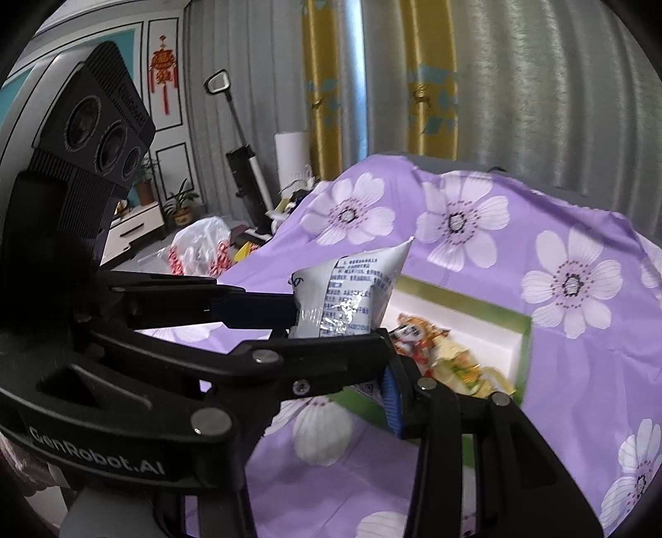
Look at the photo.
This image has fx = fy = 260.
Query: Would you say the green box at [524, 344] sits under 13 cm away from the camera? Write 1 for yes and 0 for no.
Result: 0
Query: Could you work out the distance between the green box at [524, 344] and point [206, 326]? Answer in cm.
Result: About 47.8 cm apart.
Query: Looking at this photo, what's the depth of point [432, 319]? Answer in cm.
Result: 36.8 cm.
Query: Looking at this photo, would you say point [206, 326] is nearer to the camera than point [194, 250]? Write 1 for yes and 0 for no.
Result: 1
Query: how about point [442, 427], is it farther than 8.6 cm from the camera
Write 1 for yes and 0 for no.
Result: 0
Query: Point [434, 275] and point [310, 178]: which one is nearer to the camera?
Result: Point [434, 275] is in front.
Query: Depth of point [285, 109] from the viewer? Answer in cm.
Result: The camera is 116.5 cm from point [285, 109].
